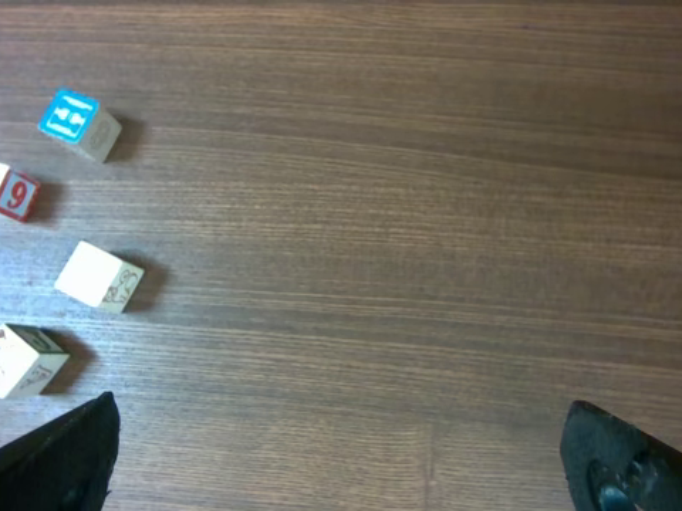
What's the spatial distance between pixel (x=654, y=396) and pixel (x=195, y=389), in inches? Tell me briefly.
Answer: distance from pixel (x=654, y=396) to pixel (x=195, y=389) is roughly 10.5 in
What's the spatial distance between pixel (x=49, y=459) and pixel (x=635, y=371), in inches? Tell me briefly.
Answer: distance from pixel (x=49, y=459) to pixel (x=635, y=371) is roughly 11.6 in
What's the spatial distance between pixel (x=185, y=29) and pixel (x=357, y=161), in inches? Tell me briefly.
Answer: distance from pixel (x=185, y=29) to pixel (x=357, y=161) is roughly 6.5 in
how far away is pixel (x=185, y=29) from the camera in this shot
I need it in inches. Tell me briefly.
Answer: Pixel (x=185, y=29) is at a depth of 13.2 in.
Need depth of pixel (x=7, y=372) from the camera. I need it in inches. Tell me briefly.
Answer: Along the camera's viewing axis, pixel (x=7, y=372) is 9.8 in out.
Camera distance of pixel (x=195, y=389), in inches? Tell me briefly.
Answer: Pixel (x=195, y=389) is at a depth of 10.8 in.
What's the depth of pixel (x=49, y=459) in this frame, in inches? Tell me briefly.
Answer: Measured from the camera, pixel (x=49, y=459) is 2.9 in away.
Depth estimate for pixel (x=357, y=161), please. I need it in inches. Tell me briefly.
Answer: Along the camera's viewing axis, pixel (x=357, y=161) is 12.0 in out.
